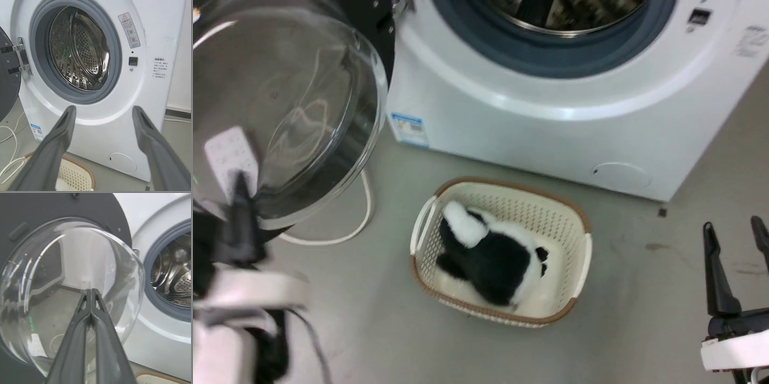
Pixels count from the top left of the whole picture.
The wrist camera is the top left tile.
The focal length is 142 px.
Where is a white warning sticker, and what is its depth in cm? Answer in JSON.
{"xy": [129, 30], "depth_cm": 33.5}
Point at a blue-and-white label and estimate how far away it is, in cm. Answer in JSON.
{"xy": [37, 132], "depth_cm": 72.2}
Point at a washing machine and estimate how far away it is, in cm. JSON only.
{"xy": [95, 126], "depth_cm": 51.4}
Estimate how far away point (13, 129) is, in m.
0.912
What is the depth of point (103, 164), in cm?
60.7
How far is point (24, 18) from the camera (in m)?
0.453
